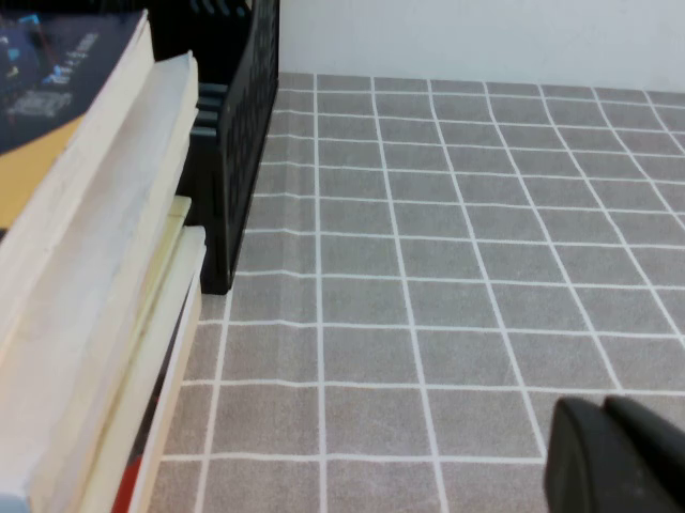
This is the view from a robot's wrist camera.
Prompt: Is the surface at (424, 60) nearer than 300 millimetres to the camera or not? True or false?
Response: False.

Prompt: Tell me by how much the surface at (478, 229) is farther from the camera than the surface at (78, 417). Tell me briefly.
Response: Close to 265 millimetres.

Prompt: Figure out the depth difference between the surface at (460, 232) and the closer surface at (290, 473)
Tell me briefly.
Response: Something like 141 millimetres.

Prompt: how far away is the surface at (478, 229) from the surface at (577, 431)
Answer in a sentence.
Response: I'd say 331 millimetres.

